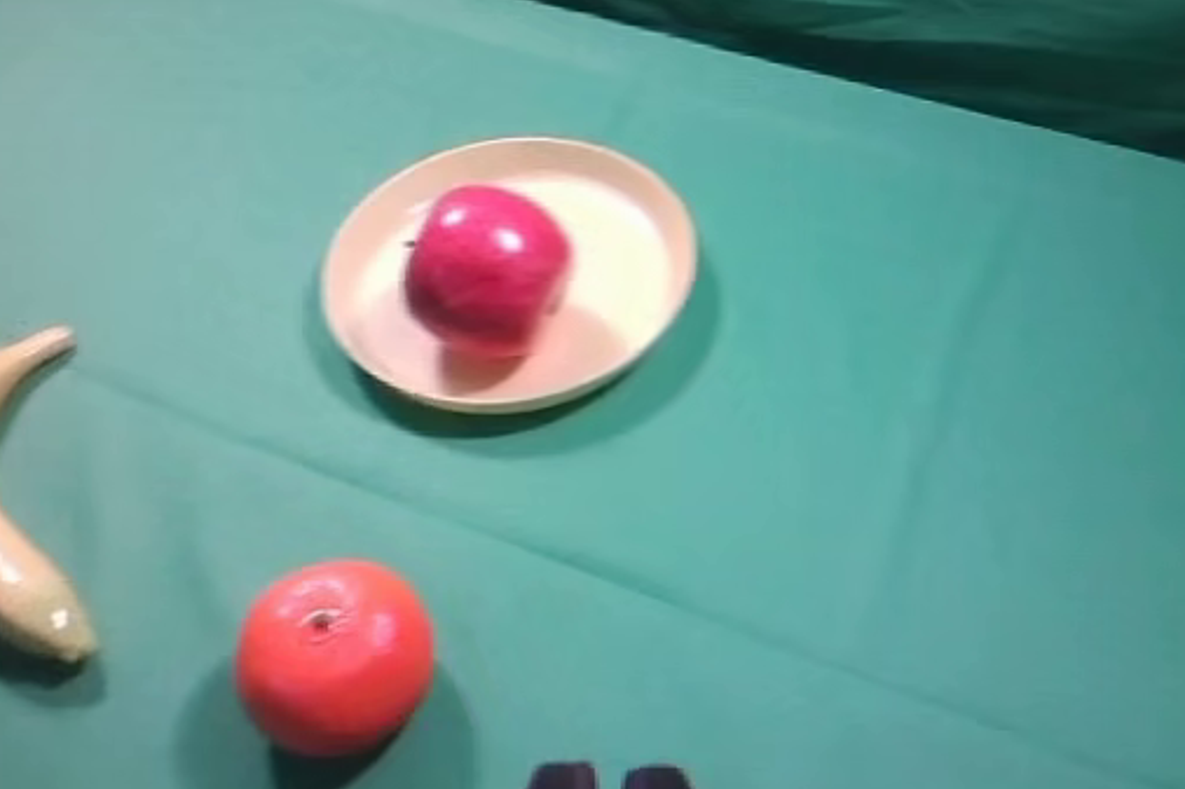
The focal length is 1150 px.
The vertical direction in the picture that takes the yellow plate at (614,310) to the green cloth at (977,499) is down.
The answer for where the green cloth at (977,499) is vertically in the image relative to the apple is down.
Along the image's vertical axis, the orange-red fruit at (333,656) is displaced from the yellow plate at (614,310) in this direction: down.
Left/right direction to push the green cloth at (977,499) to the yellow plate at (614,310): left.
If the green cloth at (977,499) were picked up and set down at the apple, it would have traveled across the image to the left.
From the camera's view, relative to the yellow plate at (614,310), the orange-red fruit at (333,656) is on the left.
